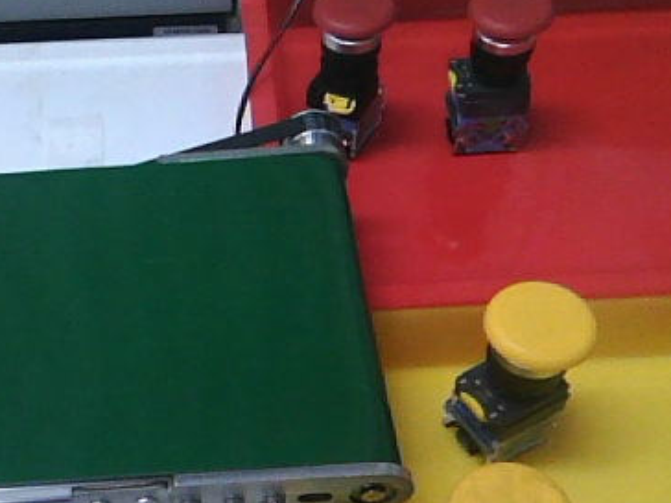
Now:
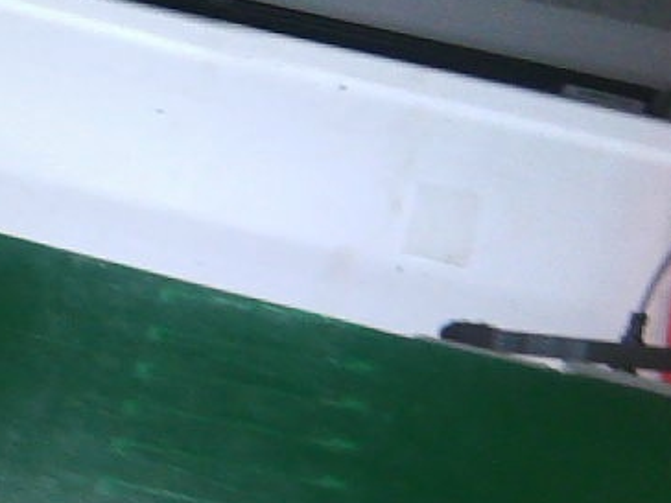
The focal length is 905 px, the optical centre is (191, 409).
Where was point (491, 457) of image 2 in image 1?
[115, 233]
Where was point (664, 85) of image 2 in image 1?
[225, 8]
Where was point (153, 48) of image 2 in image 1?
out of view
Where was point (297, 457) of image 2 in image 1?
out of view
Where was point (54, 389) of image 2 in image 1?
out of view
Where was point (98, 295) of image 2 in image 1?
out of view
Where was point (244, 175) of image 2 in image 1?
out of view
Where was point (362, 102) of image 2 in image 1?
out of view
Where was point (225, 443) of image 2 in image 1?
out of view
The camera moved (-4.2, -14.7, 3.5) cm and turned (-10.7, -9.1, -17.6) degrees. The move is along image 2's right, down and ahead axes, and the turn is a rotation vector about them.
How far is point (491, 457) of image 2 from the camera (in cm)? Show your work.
Match in image 1: (115, 233)
Lens distortion: small
With the camera's turn undone = (115, 233) rotated by (10.7, 9.1, 17.6) degrees = (344, 57)
Shift in y = 57 - 457 = -400 px
Pixels from centre = 57 - 409 = -352 px
Depth = (focal length · move down - pixels from centre · move ahead) / shift = (905 · (-14.7) - (-352) · 3.5) / (-400) = (-13303.5 - (-1232)) / (-400) = -12071.5 / (-400) = 30.2 cm
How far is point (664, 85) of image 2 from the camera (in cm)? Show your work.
Match in image 1: (225, 8)
Lens distortion: small
With the camera's turn undone = (225, 8) rotated by (10.7, 9.1, 17.6) degrees = (548, -172)
Shift in y = -172 - 85 = -257 px
Pixels from centre = -172 - 409 = -581 px
Depth = (focal length · move down - pixels from centre · move ahead) / shift = (905 · (-14.7) - (-581) · 3.5) / (-257) = (-13303.5 - (-2033.5)) / (-257) = -11270 / (-257) = 43.9 cm
